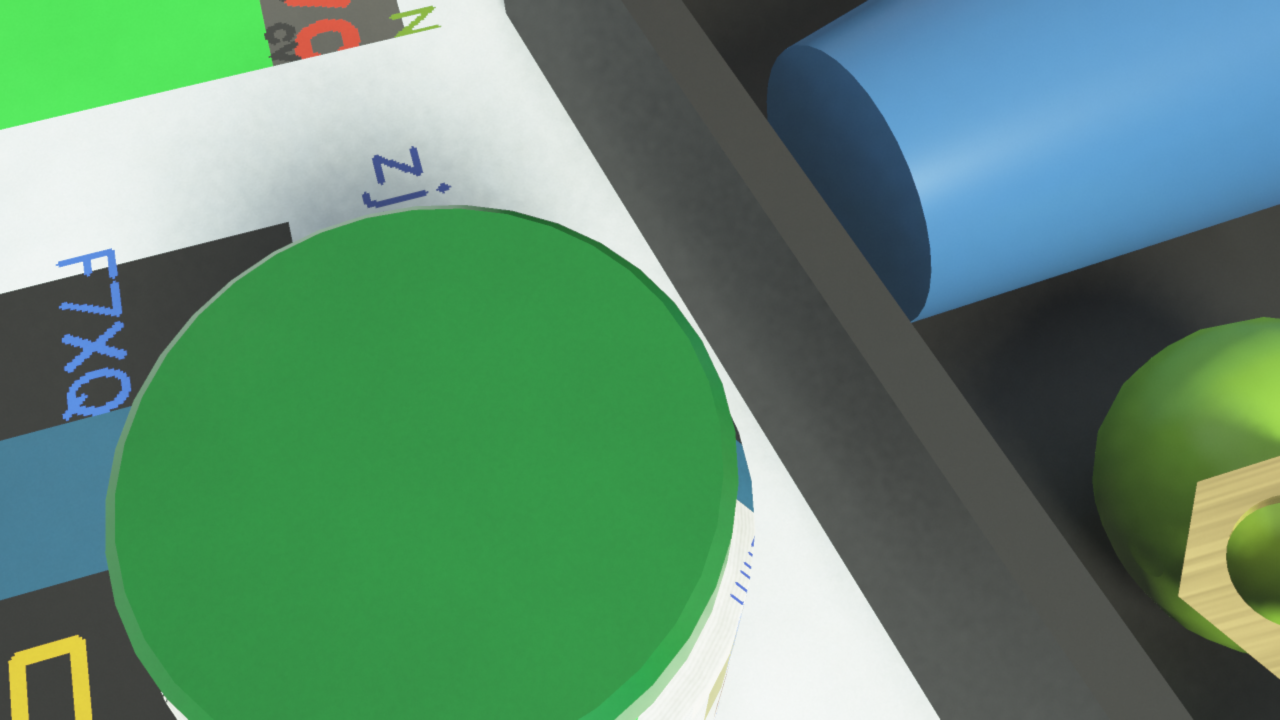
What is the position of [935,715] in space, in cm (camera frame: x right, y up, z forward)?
(6.1, -7.4, 24.4)

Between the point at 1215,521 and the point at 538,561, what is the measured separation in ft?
0.373

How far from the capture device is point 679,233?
10.52 inches

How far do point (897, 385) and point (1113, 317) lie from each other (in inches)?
4.47

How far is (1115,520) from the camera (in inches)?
9.02

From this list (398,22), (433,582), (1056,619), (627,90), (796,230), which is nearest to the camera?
(433,582)

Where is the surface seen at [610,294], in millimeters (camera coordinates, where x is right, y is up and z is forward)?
(-4, 9, 157)

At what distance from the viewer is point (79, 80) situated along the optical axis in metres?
0.324

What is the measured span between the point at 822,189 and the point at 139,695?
0.593 feet

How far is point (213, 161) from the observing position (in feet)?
1.019

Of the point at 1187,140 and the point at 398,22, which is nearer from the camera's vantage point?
the point at 1187,140

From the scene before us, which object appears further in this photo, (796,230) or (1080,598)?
(796,230)

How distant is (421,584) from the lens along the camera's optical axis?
139 mm

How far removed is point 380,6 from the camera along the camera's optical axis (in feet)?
1.099

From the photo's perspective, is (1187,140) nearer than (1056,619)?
No

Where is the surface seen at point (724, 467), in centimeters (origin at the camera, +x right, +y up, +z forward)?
(1.0, -1.3, 14.6)

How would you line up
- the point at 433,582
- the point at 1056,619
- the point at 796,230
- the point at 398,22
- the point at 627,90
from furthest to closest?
the point at 398,22, the point at 627,90, the point at 796,230, the point at 1056,619, the point at 433,582

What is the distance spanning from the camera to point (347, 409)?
150 millimetres

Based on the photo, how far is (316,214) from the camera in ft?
0.993

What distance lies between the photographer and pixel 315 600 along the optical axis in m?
0.139

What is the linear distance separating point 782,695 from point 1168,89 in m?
0.142

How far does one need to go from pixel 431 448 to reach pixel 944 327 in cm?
16.8

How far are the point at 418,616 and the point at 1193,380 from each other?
0.495ft
